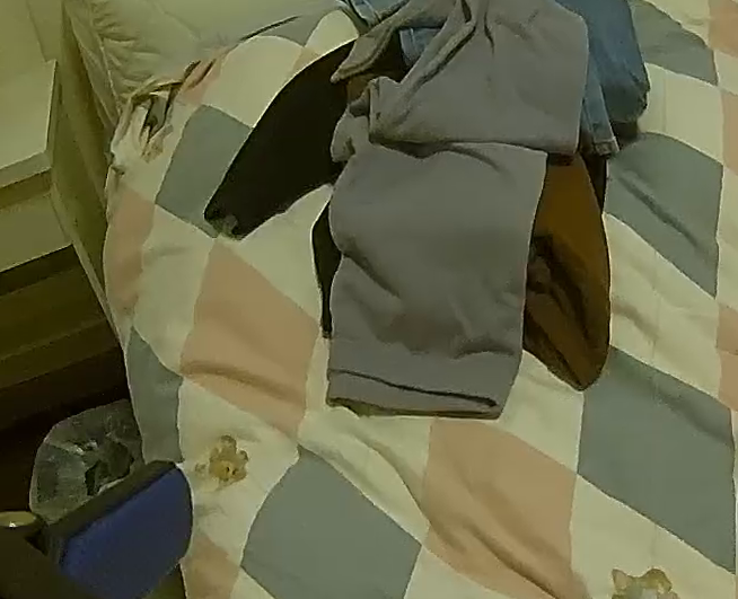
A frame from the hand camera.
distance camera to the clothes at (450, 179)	69.4 centimeters
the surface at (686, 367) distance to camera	63.0 centimeters
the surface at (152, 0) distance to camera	104.5 centimeters
